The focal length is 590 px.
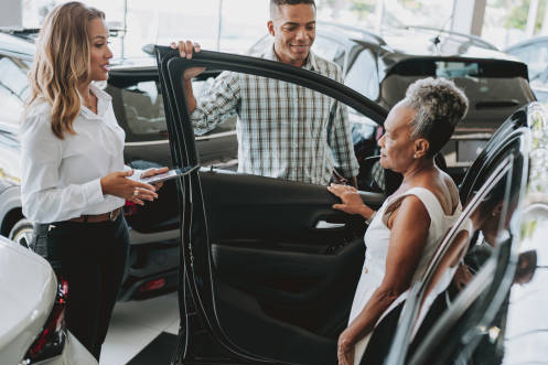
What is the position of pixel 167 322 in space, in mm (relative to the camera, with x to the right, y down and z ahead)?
(-513, 673, 2862)

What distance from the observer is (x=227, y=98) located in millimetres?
2065

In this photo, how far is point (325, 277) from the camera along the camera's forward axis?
1.76 metres

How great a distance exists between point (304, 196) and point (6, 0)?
4364 mm

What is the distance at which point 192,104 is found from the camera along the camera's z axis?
1.74m

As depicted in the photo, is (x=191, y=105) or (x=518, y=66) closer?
(x=191, y=105)

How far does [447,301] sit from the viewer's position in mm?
969

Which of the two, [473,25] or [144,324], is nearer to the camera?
[144,324]

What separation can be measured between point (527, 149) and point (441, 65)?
2841 mm

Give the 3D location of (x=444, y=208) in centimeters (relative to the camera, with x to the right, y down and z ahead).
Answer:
(40, 6, 138)

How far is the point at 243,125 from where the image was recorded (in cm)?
215

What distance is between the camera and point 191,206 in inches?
66.7

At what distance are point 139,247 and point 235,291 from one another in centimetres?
80

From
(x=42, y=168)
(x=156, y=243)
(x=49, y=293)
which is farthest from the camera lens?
(x=156, y=243)

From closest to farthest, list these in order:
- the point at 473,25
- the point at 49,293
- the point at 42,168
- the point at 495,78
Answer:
the point at 49,293 < the point at 42,168 < the point at 495,78 < the point at 473,25

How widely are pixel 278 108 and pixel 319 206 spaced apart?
484 mm

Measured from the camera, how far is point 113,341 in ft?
8.74

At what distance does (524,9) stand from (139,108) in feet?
32.6

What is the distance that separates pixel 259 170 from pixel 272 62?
1.55 feet

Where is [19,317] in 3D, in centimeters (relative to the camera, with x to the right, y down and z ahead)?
(-50, 27, 119)

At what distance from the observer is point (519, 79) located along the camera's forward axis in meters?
3.78

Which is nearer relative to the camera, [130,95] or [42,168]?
[42,168]

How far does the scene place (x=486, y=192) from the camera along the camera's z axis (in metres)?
1.15
